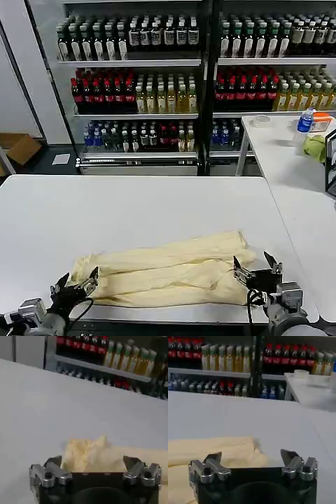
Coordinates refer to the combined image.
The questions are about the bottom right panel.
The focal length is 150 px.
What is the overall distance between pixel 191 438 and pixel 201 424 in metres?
0.069

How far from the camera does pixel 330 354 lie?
126.7 centimetres

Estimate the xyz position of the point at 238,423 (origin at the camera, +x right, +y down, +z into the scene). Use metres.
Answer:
(-0.040, 0.009, 0.461)

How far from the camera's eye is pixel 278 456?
34.4 cm

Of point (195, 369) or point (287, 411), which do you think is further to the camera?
point (195, 369)

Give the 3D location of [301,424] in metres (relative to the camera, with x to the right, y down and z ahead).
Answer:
(0.157, 0.014, 0.484)

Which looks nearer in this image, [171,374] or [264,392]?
[264,392]

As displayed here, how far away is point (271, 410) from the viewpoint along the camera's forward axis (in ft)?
1.827

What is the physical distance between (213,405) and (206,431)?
0.175m

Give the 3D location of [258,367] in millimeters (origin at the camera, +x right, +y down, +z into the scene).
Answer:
(52, -416, 1214)

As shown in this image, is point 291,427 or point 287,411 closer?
point 291,427

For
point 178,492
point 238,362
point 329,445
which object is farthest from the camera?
point 238,362

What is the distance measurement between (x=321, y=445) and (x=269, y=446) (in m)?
0.137

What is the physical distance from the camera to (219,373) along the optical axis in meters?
1.312

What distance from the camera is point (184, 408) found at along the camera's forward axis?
20.53 inches

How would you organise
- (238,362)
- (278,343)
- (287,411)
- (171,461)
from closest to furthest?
(171,461), (287,411), (238,362), (278,343)

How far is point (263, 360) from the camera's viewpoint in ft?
4.181

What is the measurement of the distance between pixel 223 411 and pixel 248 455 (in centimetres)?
23.3

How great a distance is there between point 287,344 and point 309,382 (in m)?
0.676

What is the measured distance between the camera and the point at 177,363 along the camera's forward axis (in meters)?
1.344

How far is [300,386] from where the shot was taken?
860 mm

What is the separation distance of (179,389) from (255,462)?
1346mm

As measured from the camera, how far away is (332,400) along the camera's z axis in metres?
0.709
